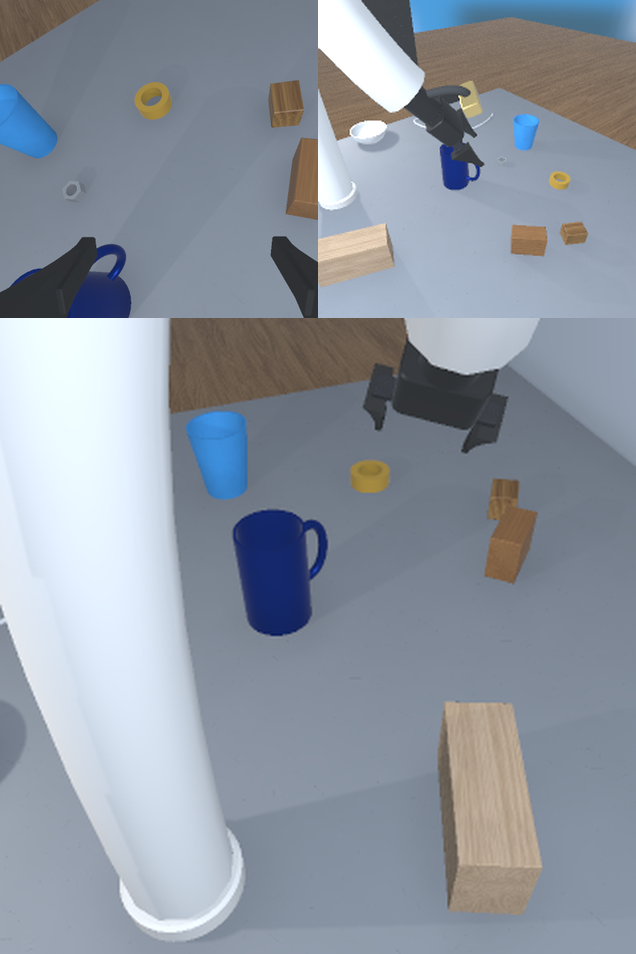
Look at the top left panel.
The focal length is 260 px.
**gripper to the roll of tape move?? left right up down fwd back
No need to be exact. Say it as you would aloud.**
Forty-eight millimetres left, sixty-nine millimetres up, three hundred seven millimetres forward.

**how far the block at pixel x=313, y=178 from gripper fingers
No need to be exact. Say it as you would aloud.**
One hundred eighty-four millimetres.

**What horizontal-and-vertical displacement aligns the gripper with the cup at pixel x=17, y=126? No need to be exact. Say it as you would aloud.**
Two hundred eleven millimetres left, twenty-seven millimetres up.

**right of the claw: the nut? Return a boolean.**
False

**Determine if the end effector, advanced 600 millimetres along its pointing direction, would still be short of the nut. Return a boolean.**
False

**What is the depth gap between the gripper fingertips and the cup at pixel x=17, y=126, along the approach direction only? No need to be exact. Say it as you would aloud.**
Two hundred thirty-six millimetres.

